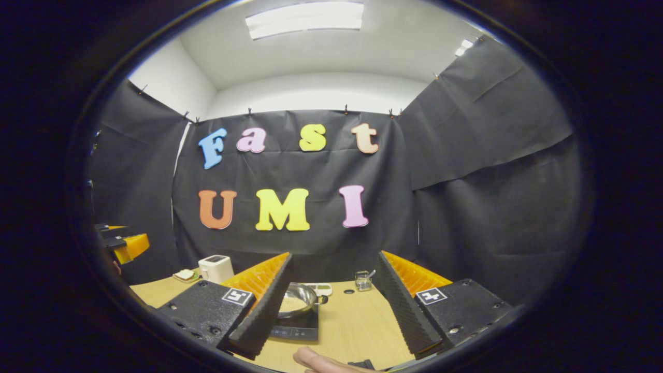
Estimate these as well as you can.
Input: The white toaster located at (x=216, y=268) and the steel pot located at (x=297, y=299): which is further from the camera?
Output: The white toaster is more distant.
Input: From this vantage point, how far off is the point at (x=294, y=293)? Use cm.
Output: The depth is 52.1 centimetres.
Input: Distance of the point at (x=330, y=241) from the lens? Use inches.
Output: I'd say 40.0 inches.
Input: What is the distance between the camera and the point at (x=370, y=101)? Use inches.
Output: Its depth is about 63.8 inches.
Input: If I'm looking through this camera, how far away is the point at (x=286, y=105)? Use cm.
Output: That's 138.6 centimetres.
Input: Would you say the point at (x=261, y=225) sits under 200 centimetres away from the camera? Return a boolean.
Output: true
